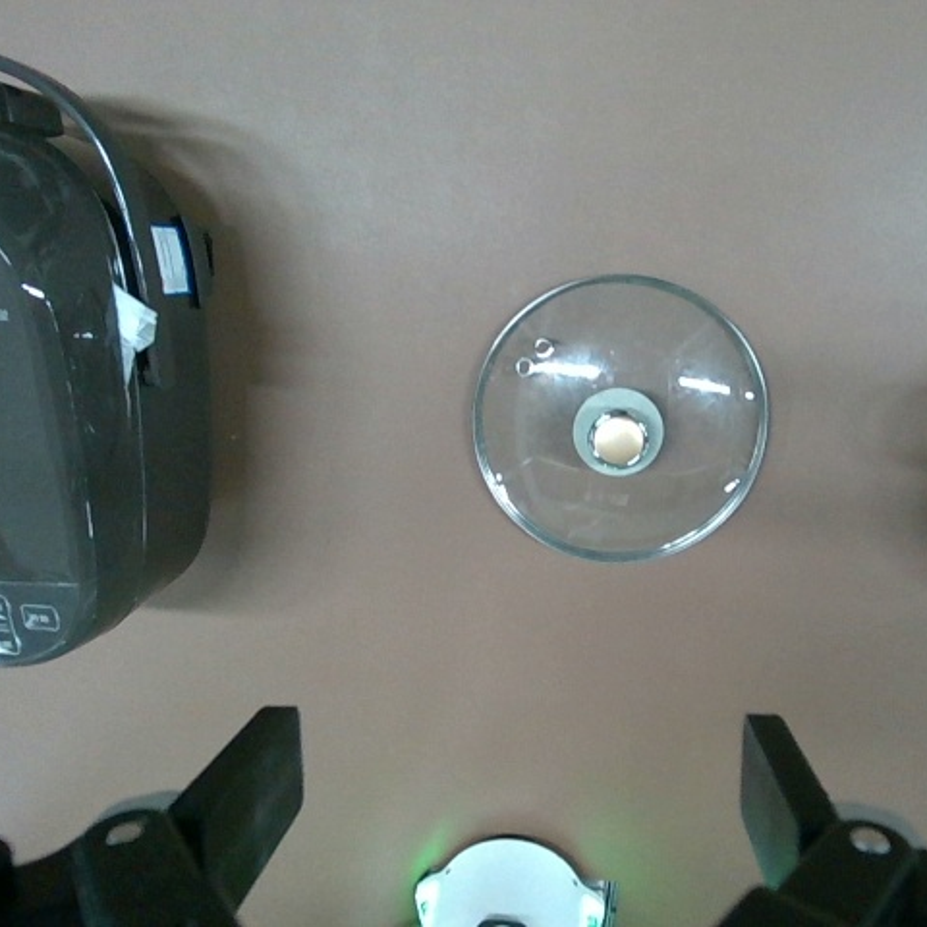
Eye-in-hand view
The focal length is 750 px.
**Question:** how wide is the lid seen at (x=622, y=404), more than 130 millimeters?
**Answer:** yes

